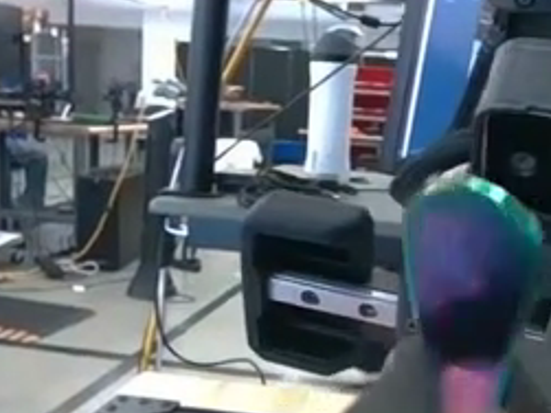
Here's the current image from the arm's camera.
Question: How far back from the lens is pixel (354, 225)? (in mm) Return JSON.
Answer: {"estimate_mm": 224}

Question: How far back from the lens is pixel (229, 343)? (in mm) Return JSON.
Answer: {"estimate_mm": 3230}

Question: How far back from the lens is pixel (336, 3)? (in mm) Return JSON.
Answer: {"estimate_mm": 1092}

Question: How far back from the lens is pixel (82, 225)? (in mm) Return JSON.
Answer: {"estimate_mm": 4305}

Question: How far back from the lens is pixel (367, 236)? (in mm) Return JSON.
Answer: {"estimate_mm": 228}

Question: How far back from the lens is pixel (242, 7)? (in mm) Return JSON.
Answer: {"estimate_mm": 1046}

